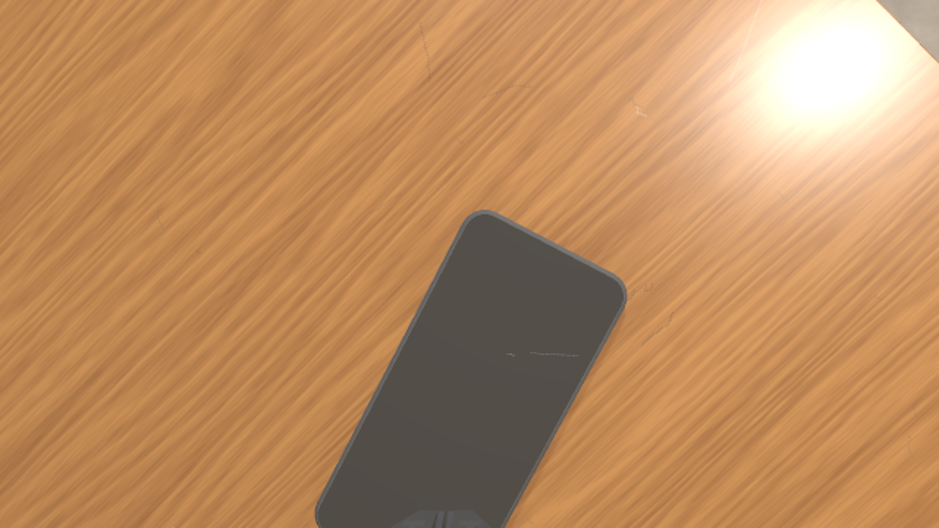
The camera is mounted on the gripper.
### I need to line up with point 704,373. How far sideways? A rough figure will do. Tell me briefly.
Just about 0.10 m to the right.

### Relative to where the hand is now, is point 747,236 left or right? Tell me briefly.
My answer: right.

### Report the horizontal and vertical correction that brings the gripper in line with point 34,104. A rough figure will do. Answer in a sentence.
Move the gripper 0.19 m to the left and 0.12 m up.

### how should the end effector move to reach the phone, relative to itself
A rough figure will do. Answer in a sentence.
Move 0.00 m to the right, 0.00 m up and 0.12 m forward.

### How far up or down in the gripper frame must the TCP shift to be aligned with point 747,236? A rough figure will do. Answer in a sentence.
Go 0.06 m up.

### Give the along-axis distance from the fingertip plane to point 34,104. A rough figure will do. Tell me briefly.
0.13 m or so.

### if the hand moves 0.2 m straight ahead, does it still fall short of point 704,373
Return a boolean.
false

